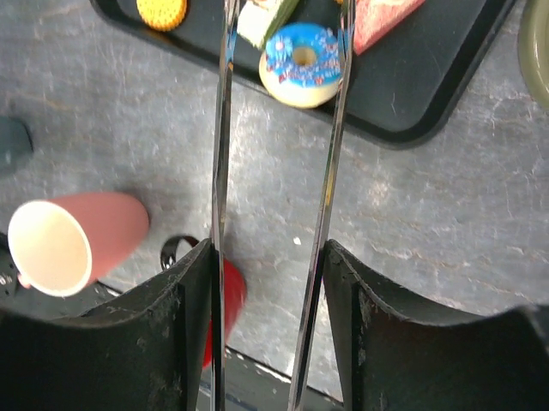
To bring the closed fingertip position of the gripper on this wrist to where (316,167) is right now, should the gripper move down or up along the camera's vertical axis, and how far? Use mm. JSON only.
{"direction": "up", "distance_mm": 55}

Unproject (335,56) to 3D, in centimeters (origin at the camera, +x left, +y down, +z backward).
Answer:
(-4.9, -11.7, -26.0)

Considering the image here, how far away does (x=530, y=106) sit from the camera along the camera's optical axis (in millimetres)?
271

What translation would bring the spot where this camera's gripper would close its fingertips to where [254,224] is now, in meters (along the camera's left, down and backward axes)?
(0.017, 0.001, -0.195)

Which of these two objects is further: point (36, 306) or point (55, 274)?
point (36, 306)

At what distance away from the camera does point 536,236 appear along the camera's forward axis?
0.951 feet

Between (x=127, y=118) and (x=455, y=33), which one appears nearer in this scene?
(x=455, y=33)

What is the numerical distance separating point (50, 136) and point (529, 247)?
49.8 centimetres

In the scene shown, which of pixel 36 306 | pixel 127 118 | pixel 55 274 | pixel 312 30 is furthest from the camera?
pixel 36 306

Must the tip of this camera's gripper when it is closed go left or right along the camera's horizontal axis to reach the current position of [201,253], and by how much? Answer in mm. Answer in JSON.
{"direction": "left", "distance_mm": 24}

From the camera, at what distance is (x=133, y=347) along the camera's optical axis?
0.060m

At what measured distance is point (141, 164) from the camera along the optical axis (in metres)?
0.358

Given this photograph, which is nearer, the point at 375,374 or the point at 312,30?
the point at 375,374

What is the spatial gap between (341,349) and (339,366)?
11 mm

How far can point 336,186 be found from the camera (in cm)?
31.7

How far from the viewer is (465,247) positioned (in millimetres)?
305

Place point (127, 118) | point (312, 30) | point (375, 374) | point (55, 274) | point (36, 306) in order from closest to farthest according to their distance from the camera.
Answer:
point (375, 374) < point (312, 30) < point (55, 274) < point (127, 118) < point (36, 306)

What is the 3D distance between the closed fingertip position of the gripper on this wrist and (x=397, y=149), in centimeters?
17.9

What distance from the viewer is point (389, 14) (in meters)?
0.248

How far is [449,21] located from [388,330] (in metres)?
0.293

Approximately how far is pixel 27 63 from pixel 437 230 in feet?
1.500

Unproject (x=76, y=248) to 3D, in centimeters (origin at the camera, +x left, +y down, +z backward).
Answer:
(19.0, 4.1, -32.2)

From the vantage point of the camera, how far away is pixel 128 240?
32.4cm

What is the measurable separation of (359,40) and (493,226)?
0.651 ft

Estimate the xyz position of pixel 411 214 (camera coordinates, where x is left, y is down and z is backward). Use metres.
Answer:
(-0.127, 0.007, -0.309)

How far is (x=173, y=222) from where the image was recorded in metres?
0.363

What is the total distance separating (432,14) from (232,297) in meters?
0.299
